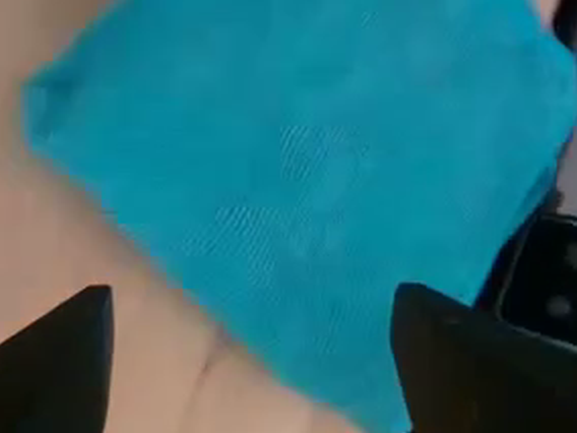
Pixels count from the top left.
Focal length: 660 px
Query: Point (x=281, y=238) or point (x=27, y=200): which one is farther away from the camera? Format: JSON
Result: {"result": "point (x=281, y=238)"}
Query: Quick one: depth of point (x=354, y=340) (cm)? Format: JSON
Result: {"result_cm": 20.3}
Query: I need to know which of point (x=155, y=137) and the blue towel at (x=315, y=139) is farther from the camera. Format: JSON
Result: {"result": "blue towel at (x=315, y=139)"}
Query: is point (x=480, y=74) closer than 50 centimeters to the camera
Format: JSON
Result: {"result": true}
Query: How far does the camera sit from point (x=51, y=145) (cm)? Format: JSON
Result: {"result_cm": 15.4}
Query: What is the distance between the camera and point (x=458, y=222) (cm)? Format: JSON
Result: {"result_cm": 22.3}
